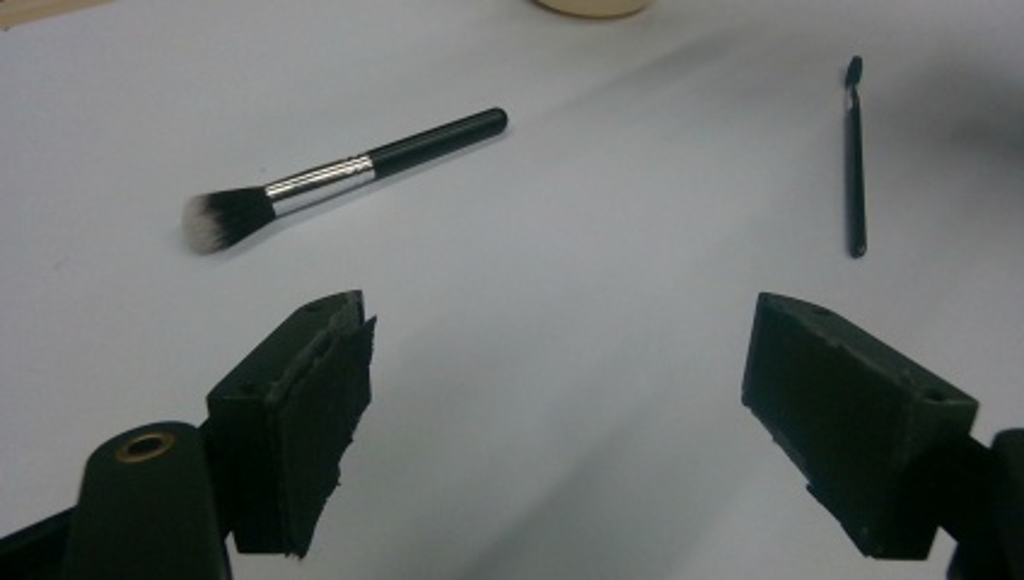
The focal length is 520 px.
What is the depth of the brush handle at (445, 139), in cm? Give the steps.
Actual span ≈ 6.7 cm
Endpoints: (376, 164), (506, 119)
Apparent span = √((506 − 376)² + (164 − 119)²) = 138 px
Distance from the camera = focal length × actual span / apparent span = 520 × 6.7 / 138 = 25.2 cm
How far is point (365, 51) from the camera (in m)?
0.30
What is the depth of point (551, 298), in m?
0.20
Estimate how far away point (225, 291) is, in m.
0.19
